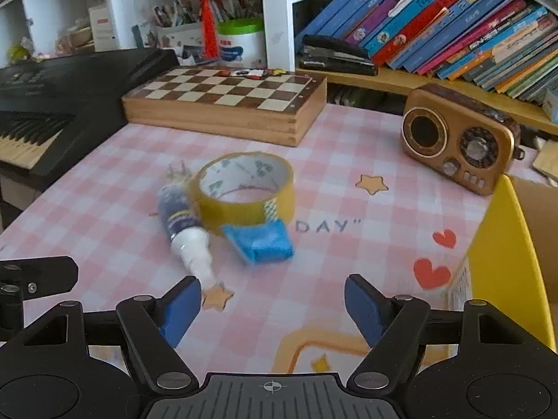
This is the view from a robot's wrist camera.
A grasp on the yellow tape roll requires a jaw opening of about 3.4 inches.
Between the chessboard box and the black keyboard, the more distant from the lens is the black keyboard.
